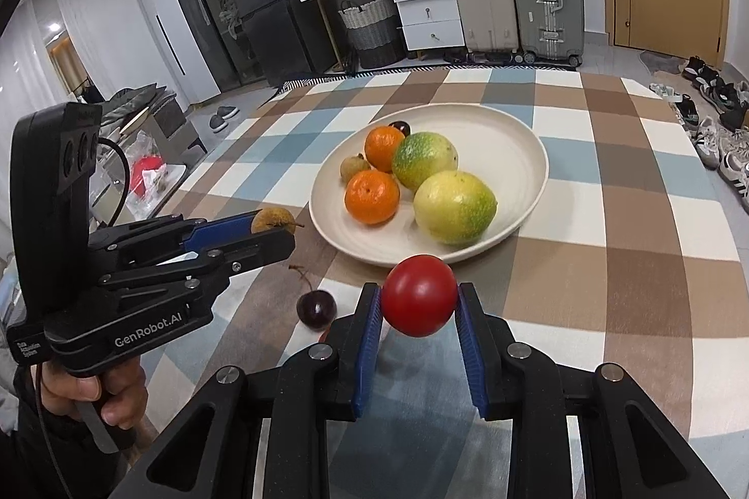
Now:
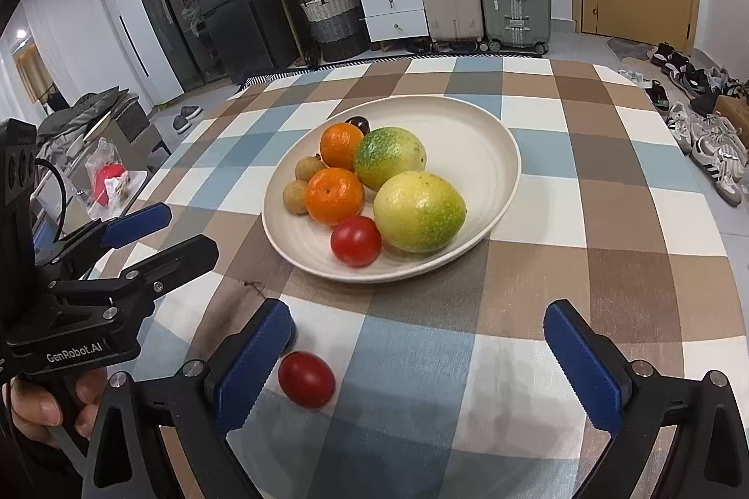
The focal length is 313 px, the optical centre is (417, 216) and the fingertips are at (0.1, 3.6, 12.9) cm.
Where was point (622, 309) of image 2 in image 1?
[637, 303]
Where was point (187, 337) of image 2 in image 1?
[229, 317]
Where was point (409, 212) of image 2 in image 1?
[449, 205]
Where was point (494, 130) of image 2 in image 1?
[525, 137]
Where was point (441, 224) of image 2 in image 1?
[478, 214]
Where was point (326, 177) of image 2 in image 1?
[365, 178]
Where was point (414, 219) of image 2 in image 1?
[454, 211]
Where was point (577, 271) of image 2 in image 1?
[596, 266]
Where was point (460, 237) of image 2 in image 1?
[491, 231]
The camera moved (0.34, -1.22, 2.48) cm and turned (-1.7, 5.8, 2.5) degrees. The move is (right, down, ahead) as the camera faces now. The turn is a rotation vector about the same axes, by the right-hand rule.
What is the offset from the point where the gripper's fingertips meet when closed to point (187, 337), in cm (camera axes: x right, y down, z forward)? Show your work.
Same point in image 1: (229, 317)
Lens distortion: too large to triangulate
Estimated depth ≈ 21.7 cm
Right of the camera ≈ -21.5 cm
Down from the camera ≈ 11.3 cm
From the fingertips = (right, down, depth) − fingertips = (-21.5, 11.3, 21.7) − (0.1, 3.6, 12.9) = (-21.6, 7.7, 8.8) cm
Between the fingers? no
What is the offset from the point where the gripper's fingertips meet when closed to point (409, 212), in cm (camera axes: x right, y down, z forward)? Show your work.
Same point in image 1: (449, 205)
Lens distortion: small
Without the rotation = (449, 205) rotated by (1.7, -5.8, -2.5) degrees = (417, 195)
Parallax in y = 195 − 212 = -17 px
Pixels from centre = 195 − 216 = -21 px
Depth = (focal length × move down − pixels from centre × move ahead) / parallax = (313 × (-1.22) − (-21) × 2.48) / (-17) = (-381.86 − (-52.08)) / (-17) = -329.78 / (-17) = 19.4 cm
Right of the camera = (x − centre x) × depth / focal length = (409 − 417) × 19.4 / 313 = -0.5 cm
Down from the camera = (y − centre y) × depth / focal length = (212 − 216) × 19.4 / 313 = -0.2 cm
From the fingertips = (right, down, depth) − fingertips = (-0.5, -0.2, 19.4) − (0.1, 3.6, 12.9) = (-0.6, -3.8, 6.5) cm
Between the fingers? no
